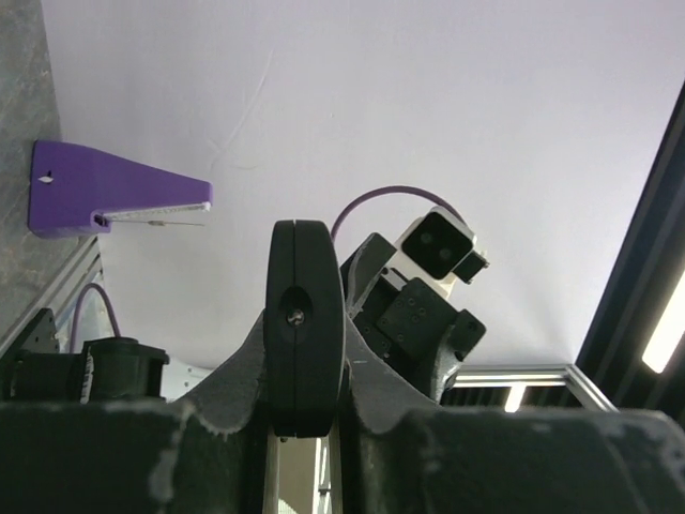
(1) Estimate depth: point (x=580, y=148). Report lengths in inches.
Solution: 30.8 in.
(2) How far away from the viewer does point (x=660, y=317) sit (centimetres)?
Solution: 213.9 cm.
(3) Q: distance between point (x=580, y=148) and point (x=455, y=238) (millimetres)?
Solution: 557 mm.
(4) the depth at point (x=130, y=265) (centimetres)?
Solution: 74.1 cm.
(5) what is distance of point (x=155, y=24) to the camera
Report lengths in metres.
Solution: 0.598 m.
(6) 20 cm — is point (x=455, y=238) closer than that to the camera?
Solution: No.
